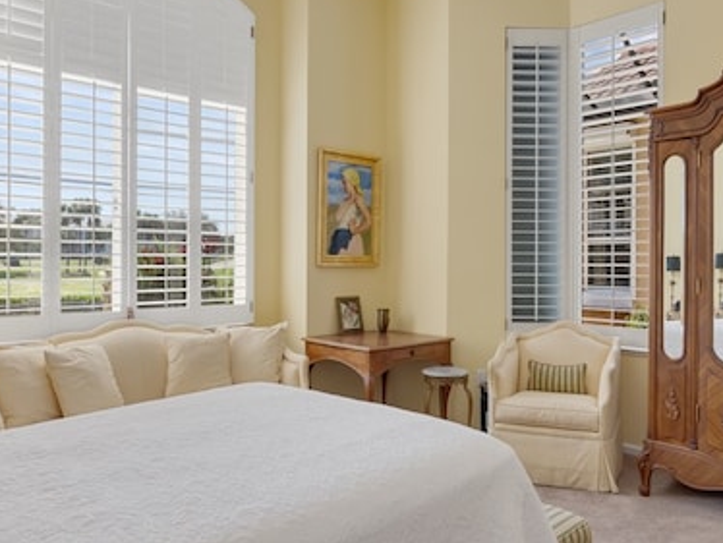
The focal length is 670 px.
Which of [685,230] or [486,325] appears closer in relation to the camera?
[685,230]

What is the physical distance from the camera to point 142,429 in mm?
2246

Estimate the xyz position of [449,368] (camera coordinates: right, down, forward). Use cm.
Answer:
(59, 63, 442)

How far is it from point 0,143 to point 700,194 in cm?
372

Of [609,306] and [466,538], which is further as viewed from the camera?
[609,306]

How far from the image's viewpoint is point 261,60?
490 centimetres

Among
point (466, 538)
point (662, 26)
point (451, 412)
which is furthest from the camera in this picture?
point (451, 412)

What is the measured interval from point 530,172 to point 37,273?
10.2 feet

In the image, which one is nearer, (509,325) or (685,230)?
(685,230)

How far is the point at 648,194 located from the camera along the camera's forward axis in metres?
3.85

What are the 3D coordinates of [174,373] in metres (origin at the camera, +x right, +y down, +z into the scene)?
(-1.04, 0.58, 4.04)

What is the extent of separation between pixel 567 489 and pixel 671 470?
595 millimetres

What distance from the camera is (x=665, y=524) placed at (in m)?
3.22

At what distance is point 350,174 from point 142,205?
145 centimetres

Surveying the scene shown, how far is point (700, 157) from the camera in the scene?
335 cm

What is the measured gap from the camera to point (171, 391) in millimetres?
4040

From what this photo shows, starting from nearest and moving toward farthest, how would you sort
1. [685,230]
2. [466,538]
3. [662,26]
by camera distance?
[466,538] < [685,230] < [662,26]

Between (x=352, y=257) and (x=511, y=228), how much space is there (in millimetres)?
1187

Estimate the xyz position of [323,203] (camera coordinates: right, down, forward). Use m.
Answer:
(-0.25, -0.48, 4.85)

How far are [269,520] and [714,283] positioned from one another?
2794mm

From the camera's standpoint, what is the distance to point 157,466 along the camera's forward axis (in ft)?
6.18

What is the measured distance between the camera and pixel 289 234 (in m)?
4.95

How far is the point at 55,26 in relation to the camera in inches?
158
